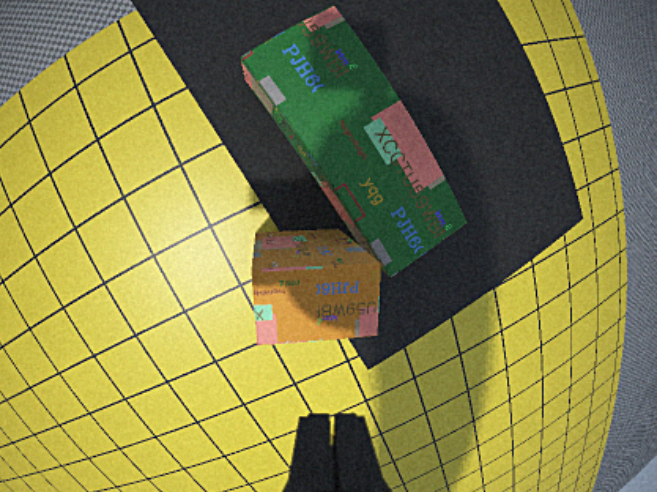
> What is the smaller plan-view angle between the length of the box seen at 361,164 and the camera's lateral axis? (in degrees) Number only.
57
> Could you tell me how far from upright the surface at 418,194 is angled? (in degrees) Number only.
90
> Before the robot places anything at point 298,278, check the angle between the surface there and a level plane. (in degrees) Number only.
1
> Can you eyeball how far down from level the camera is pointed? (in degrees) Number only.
74
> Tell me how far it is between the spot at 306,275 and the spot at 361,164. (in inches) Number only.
3.0
